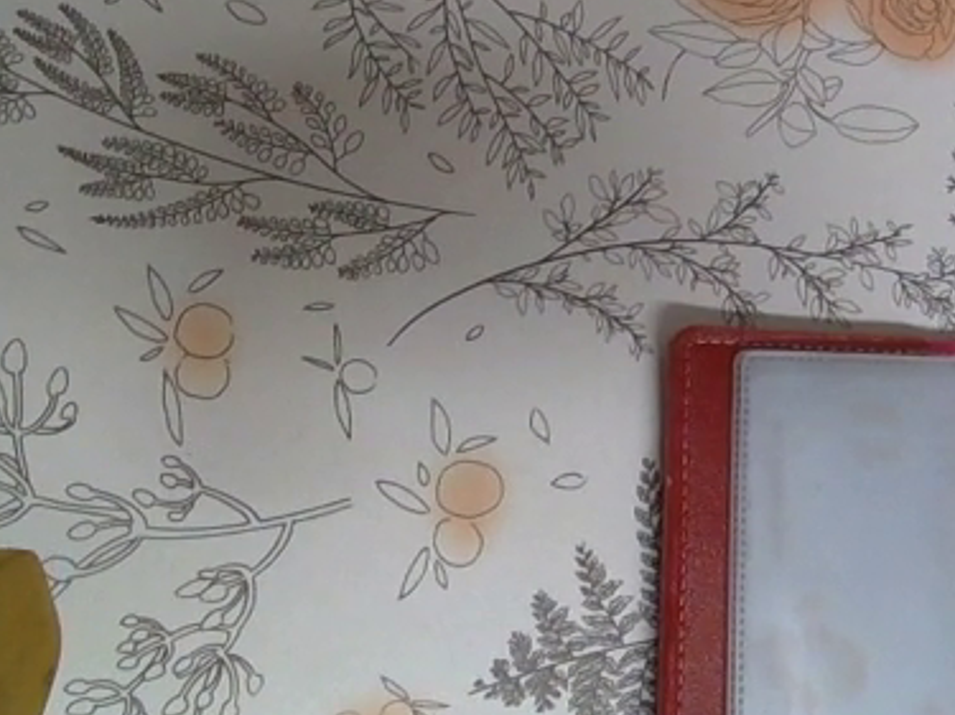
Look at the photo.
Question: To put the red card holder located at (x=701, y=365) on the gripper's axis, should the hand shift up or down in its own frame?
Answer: Down.

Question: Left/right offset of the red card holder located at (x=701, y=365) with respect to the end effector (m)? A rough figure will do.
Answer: Right: 0.03 m.

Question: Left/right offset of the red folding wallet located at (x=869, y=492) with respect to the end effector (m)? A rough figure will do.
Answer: Right: 0.07 m.

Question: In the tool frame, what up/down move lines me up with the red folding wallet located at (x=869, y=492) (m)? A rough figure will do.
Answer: Down: 0.07 m.

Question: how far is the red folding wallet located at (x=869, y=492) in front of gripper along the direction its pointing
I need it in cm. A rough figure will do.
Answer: 9 cm.

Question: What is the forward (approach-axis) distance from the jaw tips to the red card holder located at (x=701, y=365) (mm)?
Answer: 99 mm.

